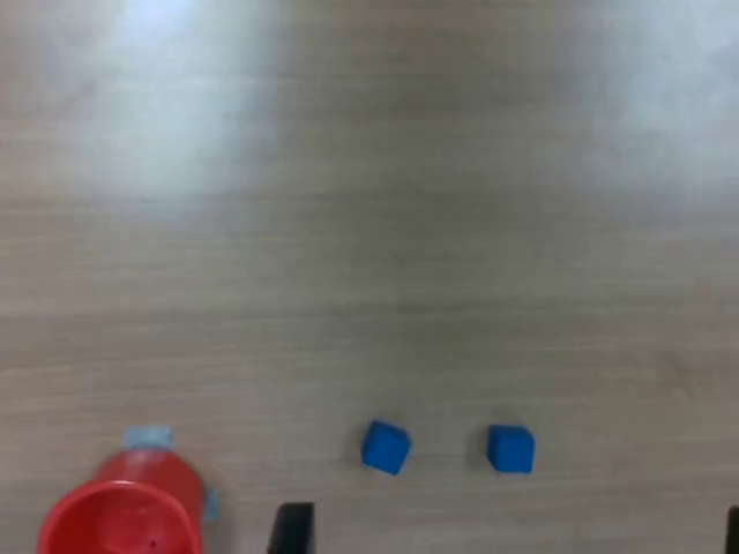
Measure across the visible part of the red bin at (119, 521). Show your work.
True size ~ 9.0 cm
Edges: (61, 499), (203, 499)
Apparent size = 203 - 61 = 142 px
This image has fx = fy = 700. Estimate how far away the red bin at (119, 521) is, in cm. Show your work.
Depth = focal length * true size / apparent size = 700 * 9.0 / 142 = 44.4 cm
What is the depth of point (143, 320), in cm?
47.7
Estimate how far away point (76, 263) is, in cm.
46.8
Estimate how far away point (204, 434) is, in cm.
49.2
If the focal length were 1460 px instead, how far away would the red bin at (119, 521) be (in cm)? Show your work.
Depth = focal length * true size / apparent size = 1460 * 9.0 / 142 = 92.5 cm
